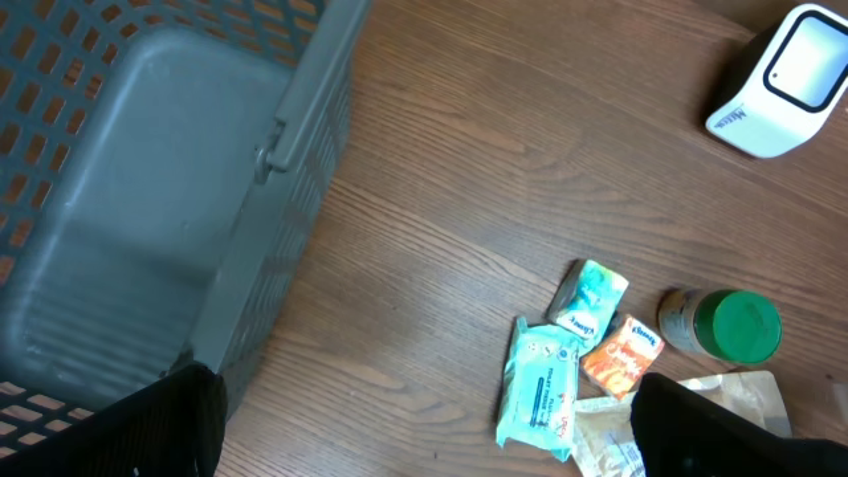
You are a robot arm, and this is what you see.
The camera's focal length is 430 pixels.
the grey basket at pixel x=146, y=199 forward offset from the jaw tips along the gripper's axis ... 31.7 cm
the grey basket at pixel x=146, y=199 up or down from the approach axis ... down
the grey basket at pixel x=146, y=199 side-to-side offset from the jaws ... 27.2 cm to the left
